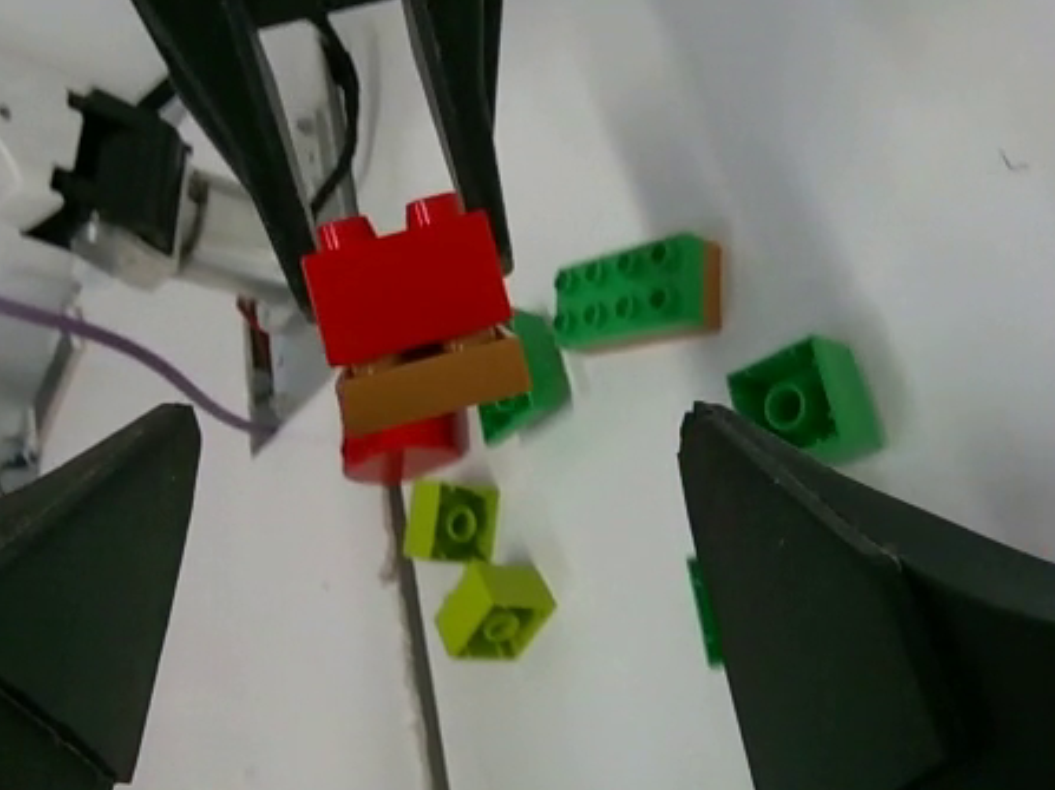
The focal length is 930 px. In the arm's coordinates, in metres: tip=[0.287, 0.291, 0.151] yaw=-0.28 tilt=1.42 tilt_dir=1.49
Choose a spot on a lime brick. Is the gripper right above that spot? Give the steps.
Lime brick: at (451, 515)
Going straight down, the gripper lands at: (449, 426)
Gap right in the image ≈ -0.185 m
Gap up in the image ≈ 0.038 m (measured parallel to the ground, though from here the point appears below the landing spot)
Image right, in the arm's axes = (cos(yaw), sin(yaw)) = (cos(-0.28), sin(-0.28)) = (0.961, -0.276)
Image up, in the arm's axes = (-sin(yaw), cos(yaw)) = (0.276, 0.961)
Move = gap right * image right + gap up * image up = -0.185 * (0.961, -0.276) + 0.038 * (0.276, 0.961) = (-0.167, 0.088) m
Target = tip + move = (0.287, 0.291) + (-0.167, 0.088) = (0.120, 0.379) m
Length of the move = sqrt((-0.167)^2 + 0.088^2) = 0.189 m
Lined up (within 0.02 m)? 0.189 >= 0.02, so no
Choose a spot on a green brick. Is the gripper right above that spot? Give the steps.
Green brick: at (499, 607)
Going straight down, the gripper lands at: (449, 426)
Gap right in the image ≈ -0.158 m (measured parallel to the ground, though from here the point appears right of the landing spot)
Gap up in the image ≈ 0.000 m
Image right, in the arm's axes = (cos(yaw), sin(yaw)) = (cos(-0.28), sin(-0.28)) = (0.961, -0.276)
Image up, in the arm's axes = (-sin(yaw), cos(yaw)) = (0.276, 0.961)
Move = gap right * image right + gap up * image up = -0.158 * (0.961, -0.276) + 0.000 * (0.276, 0.961) = (-0.152, 0.044) m
Target = tip + move = (0.287, 0.291) + (-0.152, 0.044) = (0.135, 0.335) m
Length of the move = sqrt((-0.152)^2 + 0.044^2) = 0.158 m
Lined up (within 0.02 m)? 0.158 >= 0.02, so no
